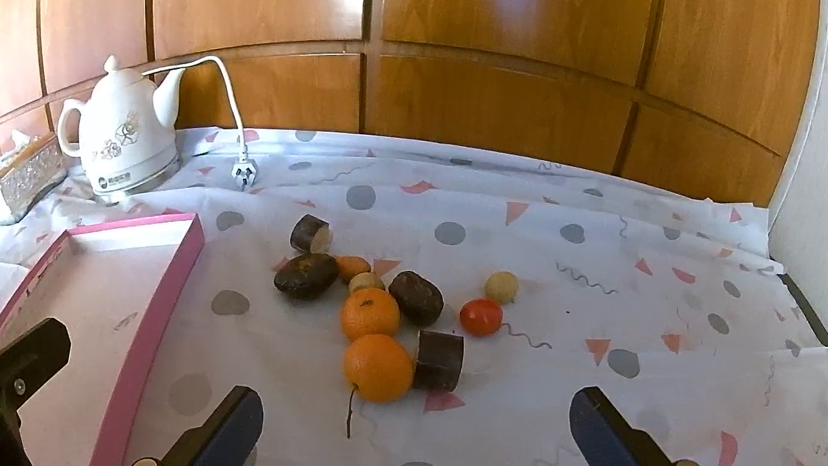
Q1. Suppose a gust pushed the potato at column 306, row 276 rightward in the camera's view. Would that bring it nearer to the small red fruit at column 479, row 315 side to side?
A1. yes

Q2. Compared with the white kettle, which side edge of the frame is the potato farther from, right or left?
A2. left

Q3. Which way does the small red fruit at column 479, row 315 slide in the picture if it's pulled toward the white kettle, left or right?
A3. left

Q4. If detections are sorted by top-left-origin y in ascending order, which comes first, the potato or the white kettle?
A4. the white kettle

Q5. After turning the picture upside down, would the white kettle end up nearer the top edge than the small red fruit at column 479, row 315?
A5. no

